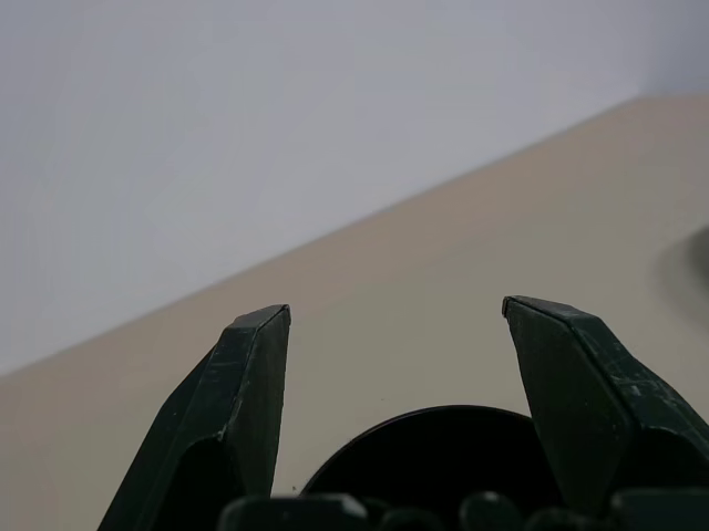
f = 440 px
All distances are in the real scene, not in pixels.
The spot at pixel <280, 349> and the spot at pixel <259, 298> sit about 415 mm from each other.
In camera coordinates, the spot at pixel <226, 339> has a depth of 75 mm.
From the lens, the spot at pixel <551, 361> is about 81 mm away.
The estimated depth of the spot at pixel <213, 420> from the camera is 60 mm.
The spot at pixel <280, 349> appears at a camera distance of 92 mm.
